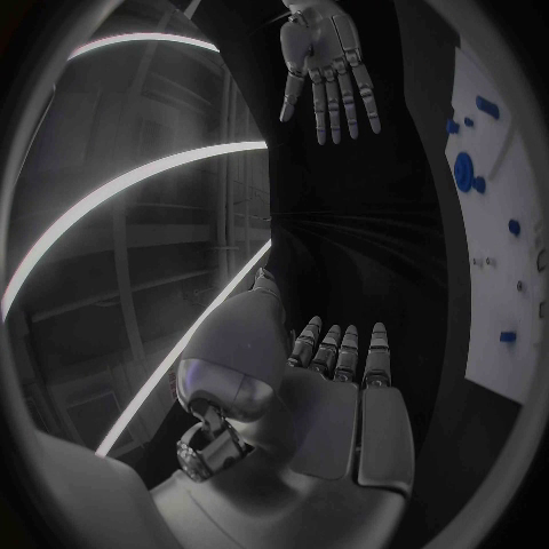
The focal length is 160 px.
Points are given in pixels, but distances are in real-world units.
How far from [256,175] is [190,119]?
1.509 meters

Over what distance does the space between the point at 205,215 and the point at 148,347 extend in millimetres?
1762

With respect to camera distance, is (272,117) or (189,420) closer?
(189,420)

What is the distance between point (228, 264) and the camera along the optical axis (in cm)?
236.9

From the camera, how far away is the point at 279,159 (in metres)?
1.434

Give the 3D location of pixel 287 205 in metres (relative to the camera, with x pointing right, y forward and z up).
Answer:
(0.108, 1.442, 0.546)

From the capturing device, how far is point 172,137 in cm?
158.9

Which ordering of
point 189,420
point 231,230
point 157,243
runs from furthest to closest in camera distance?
point 231,230 > point 157,243 > point 189,420

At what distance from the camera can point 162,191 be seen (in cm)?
161.1

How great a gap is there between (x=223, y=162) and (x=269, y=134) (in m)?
1.084

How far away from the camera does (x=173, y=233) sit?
1789mm

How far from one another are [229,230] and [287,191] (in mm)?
1195

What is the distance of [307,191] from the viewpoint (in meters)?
1.270

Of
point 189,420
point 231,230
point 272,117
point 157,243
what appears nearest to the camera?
point 189,420

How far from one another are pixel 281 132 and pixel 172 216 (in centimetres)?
162.4

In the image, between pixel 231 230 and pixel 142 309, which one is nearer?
pixel 142 309

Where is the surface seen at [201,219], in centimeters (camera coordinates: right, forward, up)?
(-113.7, 214.5, 69.2)

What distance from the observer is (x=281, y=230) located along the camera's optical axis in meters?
1.491

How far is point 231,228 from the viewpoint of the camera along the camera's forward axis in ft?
7.450

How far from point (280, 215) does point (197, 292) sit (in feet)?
5.099

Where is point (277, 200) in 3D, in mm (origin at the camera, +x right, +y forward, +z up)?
(9, 1509, 611)

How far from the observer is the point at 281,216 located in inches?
58.66

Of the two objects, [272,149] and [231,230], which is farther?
[231,230]
